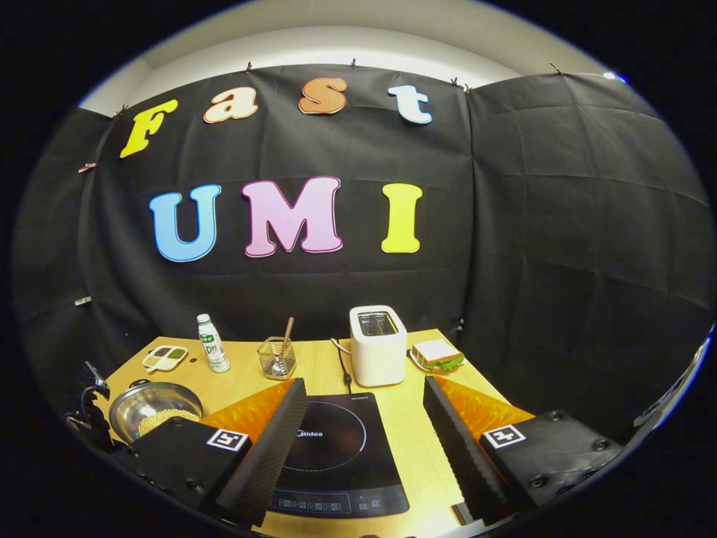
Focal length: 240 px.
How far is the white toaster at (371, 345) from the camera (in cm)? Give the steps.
Actual size ~ 12.8 cm
Edges: (351, 346), (407, 344)
Size in the image = sqrt((407 - 351)**2 + (346 - 344)**2) = 56 px
Depth = focal length * actual size / size in the image = 240 * 12.8 / 56 = 54.9 cm
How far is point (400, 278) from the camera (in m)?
1.00
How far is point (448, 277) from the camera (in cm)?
104.9
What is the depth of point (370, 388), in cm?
55.2
